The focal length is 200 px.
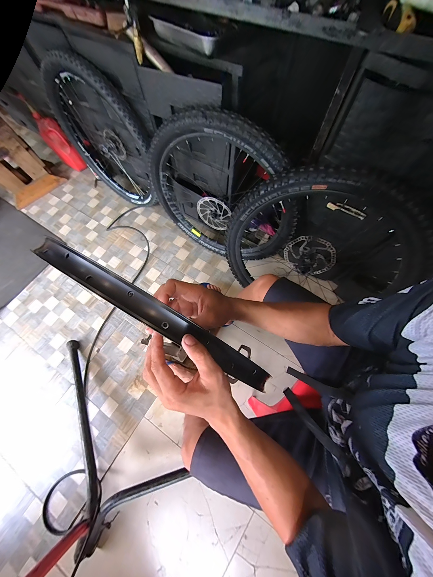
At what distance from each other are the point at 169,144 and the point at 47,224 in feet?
3.87

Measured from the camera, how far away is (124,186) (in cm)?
145.3

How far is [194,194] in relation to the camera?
103.5 cm

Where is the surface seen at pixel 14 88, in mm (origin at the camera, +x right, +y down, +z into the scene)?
(-1284, -1273, 1261)

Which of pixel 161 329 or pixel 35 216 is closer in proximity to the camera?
pixel 161 329

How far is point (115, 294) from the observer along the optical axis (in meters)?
0.26

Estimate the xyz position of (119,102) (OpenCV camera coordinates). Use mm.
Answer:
(-389, -743, 792)

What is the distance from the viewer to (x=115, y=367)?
3.380 feet

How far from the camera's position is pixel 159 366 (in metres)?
0.25

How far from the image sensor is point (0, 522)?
0.84 meters

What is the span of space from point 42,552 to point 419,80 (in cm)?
188.2

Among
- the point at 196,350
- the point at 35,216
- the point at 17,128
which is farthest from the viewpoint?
the point at 17,128

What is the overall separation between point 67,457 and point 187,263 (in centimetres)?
110.8

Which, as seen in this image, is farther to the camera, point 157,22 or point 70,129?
point 70,129

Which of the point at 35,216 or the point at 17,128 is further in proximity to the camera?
the point at 17,128

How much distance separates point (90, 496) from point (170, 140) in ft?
4.56

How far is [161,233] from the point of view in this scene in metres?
1.30

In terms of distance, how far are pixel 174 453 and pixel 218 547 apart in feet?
1.15

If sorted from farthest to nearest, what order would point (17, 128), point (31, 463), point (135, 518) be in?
point (17, 128), point (31, 463), point (135, 518)

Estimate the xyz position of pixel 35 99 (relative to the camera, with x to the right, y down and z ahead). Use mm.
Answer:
(-1113, -1162, 1214)

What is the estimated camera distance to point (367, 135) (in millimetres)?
500

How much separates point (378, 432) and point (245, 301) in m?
0.25

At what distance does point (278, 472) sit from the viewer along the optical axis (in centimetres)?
28.9
